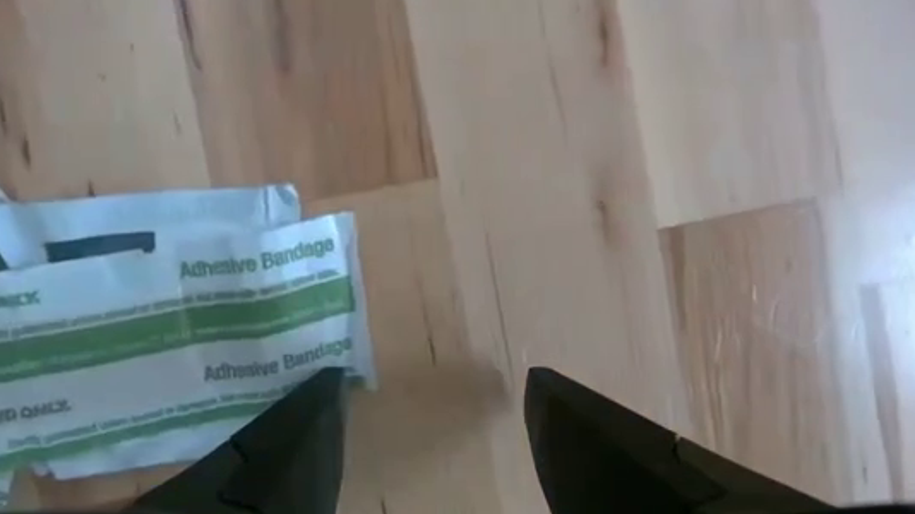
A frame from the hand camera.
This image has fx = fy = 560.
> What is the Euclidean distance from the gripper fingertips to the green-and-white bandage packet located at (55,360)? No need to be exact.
7 centimetres.
